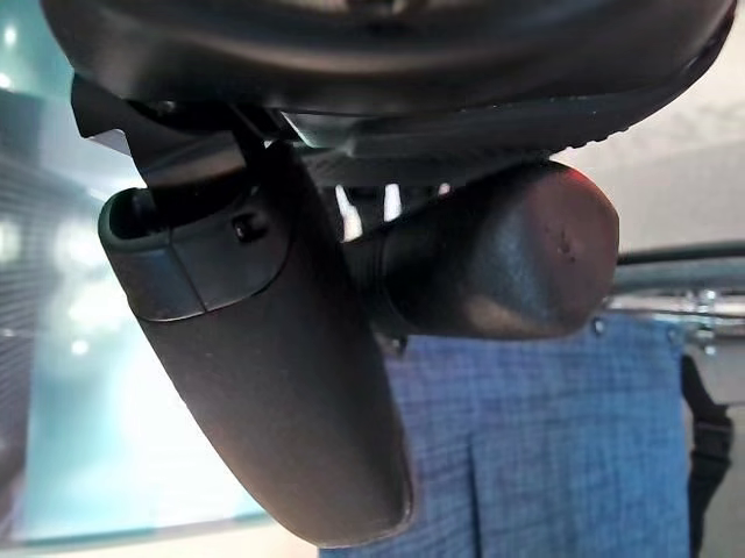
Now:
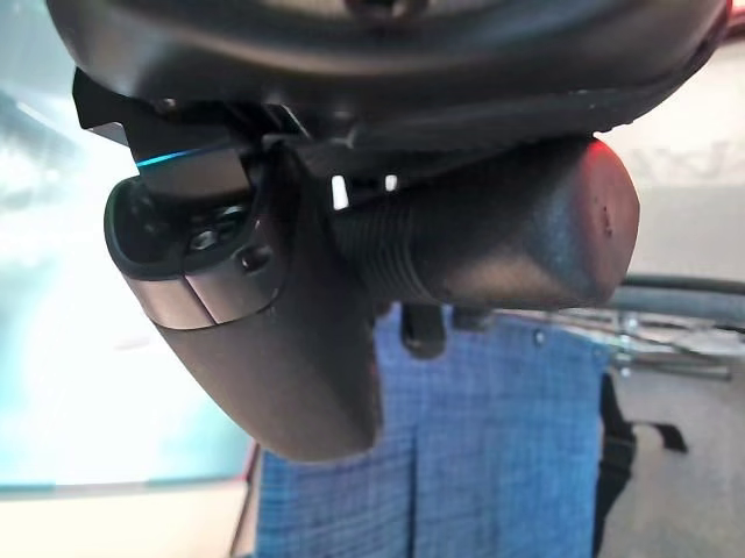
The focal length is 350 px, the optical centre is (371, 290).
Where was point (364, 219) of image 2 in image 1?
moved
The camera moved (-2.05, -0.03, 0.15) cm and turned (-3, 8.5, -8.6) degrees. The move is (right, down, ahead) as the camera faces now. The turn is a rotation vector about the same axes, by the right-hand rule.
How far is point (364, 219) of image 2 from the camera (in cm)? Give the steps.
Same point in image 1: it moved, so can't triangulate
Depth by eye ≈ 8.8 cm
